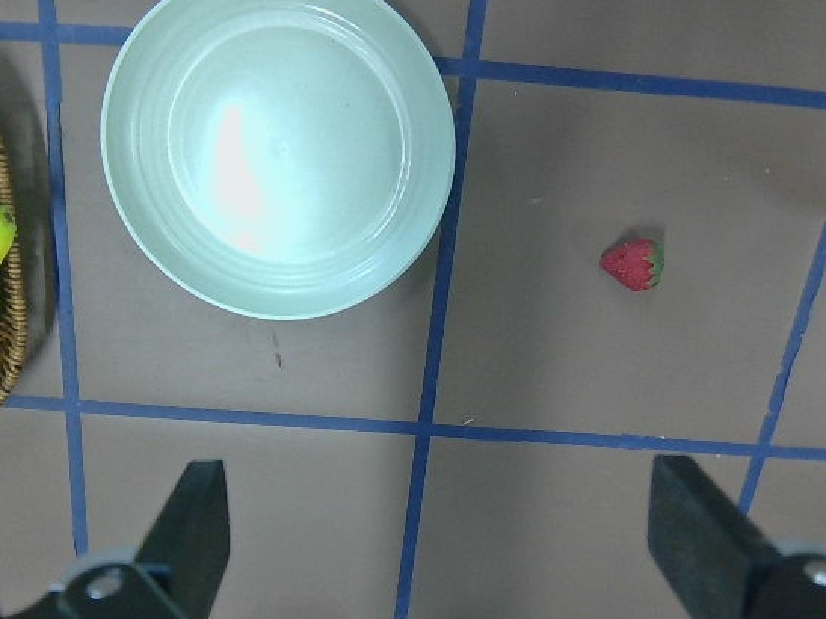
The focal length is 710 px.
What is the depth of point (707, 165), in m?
0.428
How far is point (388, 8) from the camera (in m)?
0.374
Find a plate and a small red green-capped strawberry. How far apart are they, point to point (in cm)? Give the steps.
Plate: at (278, 130), depth ≈ 41.2 cm
Small red green-capped strawberry: at (634, 261), depth ≈ 42.2 cm
Offset across the image ≈ 22.5 cm
Depth offset = 42.2 − 41.2 = 1.0 cm
Total distance = √(offset across the image² + depth offset²) = √(22.5² + 1.0²) = 22.5 cm
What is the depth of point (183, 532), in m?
0.115
